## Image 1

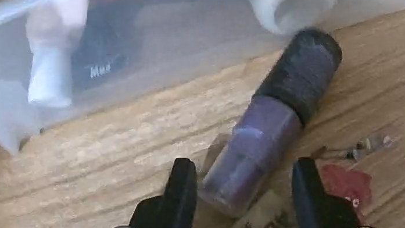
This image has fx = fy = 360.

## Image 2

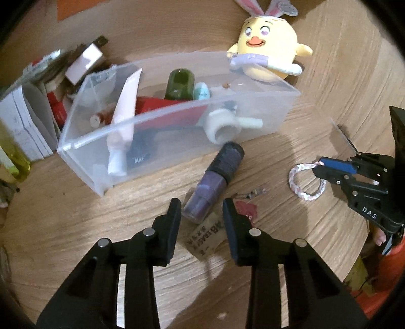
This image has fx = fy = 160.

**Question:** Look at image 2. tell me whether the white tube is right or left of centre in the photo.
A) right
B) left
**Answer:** B) left

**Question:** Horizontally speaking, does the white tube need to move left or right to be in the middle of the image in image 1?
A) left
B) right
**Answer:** B) right

